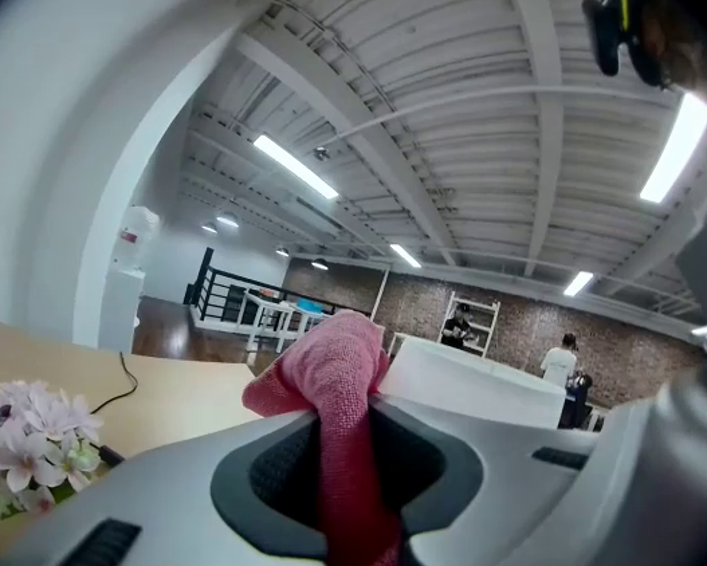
How far is the point at column 222, row 173 away from the cloth seen at column 344, row 467? Round it. around 5.5 m
the depth at the point at column 321, row 290? Round it. around 5.4 m
Give me the depth of the point at column 332, row 145. Round it. around 2.4 m
